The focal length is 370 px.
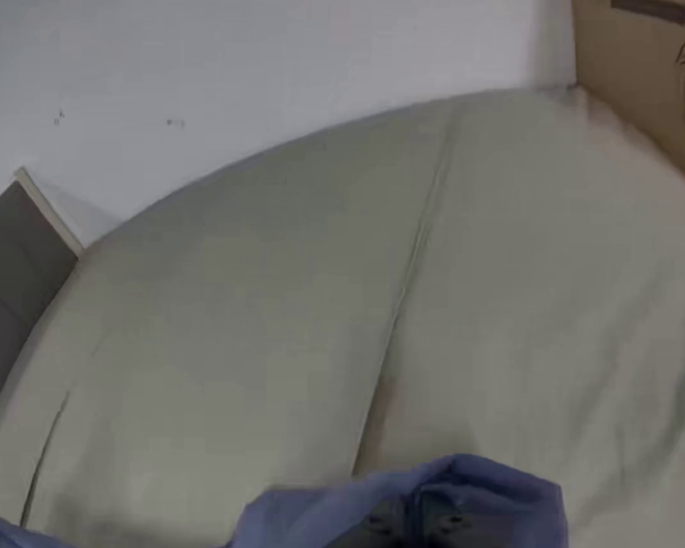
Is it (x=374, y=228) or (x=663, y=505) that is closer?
(x=663, y=505)

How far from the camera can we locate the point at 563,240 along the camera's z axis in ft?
0.983

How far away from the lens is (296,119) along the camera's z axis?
2.707 ft

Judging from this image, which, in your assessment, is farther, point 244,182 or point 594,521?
point 244,182

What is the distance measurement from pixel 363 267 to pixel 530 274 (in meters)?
0.162

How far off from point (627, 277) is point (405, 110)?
1.987 feet

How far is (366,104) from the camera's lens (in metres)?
0.785

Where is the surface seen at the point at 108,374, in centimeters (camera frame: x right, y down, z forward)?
(-32.7, 11.7, 43.0)

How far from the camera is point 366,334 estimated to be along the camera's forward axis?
0.301 metres

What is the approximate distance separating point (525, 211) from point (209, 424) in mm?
372

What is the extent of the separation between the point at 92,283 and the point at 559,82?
1.136 meters

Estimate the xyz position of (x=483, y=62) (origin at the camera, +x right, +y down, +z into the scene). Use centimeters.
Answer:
(27.5, -47.6, 68.2)

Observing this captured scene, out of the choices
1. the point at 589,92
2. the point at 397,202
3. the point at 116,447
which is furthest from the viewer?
the point at 589,92

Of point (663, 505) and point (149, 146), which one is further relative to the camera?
point (149, 146)

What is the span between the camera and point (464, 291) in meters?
0.296

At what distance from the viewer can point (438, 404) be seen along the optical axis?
229mm

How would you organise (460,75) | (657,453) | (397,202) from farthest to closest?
(460,75), (397,202), (657,453)

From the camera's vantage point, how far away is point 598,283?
0.823 ft

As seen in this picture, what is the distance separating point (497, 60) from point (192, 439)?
2.807ft

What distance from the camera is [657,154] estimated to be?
36.5cm

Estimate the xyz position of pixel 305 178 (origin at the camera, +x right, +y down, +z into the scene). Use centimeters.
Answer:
(-6.5, -16.0, 60.8)

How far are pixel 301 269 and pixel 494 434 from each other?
272 mm

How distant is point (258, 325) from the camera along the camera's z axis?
365mm
